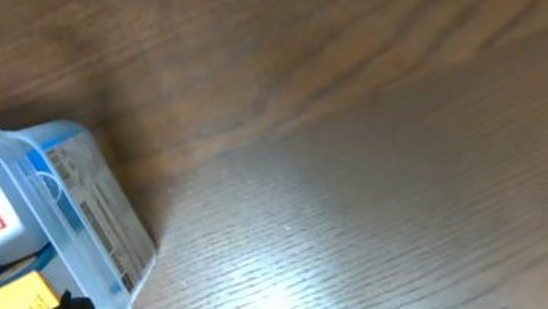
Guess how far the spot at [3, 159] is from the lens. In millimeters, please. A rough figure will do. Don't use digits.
Two hundred fifty-eight millimetres
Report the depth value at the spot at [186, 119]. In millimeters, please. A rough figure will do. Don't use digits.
Three hundred thirty millimetres
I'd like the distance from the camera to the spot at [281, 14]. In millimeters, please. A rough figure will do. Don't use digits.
Three hundred ten millimetres
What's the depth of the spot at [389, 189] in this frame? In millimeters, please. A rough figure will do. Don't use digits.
Three hundred thirty millimetres
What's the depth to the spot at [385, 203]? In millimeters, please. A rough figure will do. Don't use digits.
Three hundred thirty-two millimetres
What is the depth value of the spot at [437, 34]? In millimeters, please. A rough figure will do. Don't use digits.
Three hundred four millimetres
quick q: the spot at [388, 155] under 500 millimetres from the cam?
Yep
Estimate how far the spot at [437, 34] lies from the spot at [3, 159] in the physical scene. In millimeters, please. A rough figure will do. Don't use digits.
Two hundred forty-seven millimetres
